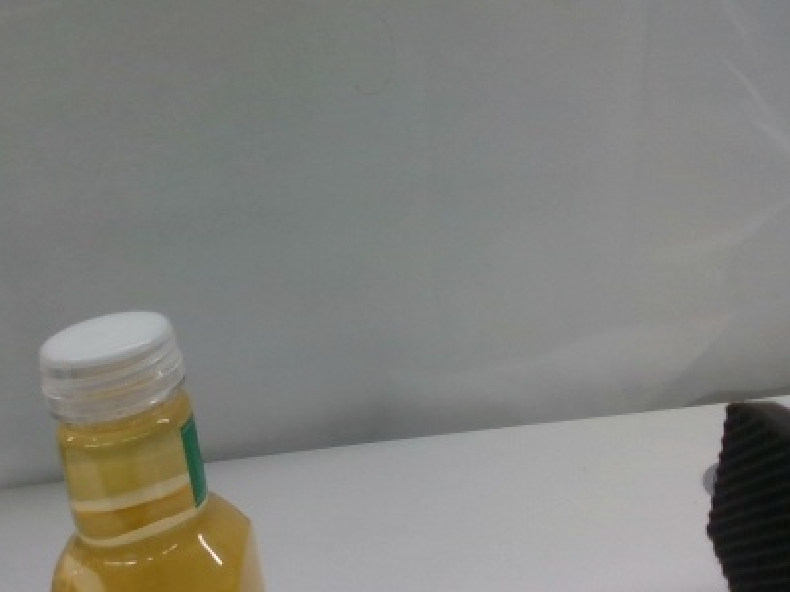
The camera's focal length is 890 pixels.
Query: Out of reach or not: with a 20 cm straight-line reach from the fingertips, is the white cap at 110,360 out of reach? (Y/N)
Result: N
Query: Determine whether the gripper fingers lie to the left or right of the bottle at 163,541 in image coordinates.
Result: right
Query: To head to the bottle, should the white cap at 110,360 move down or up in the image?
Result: down
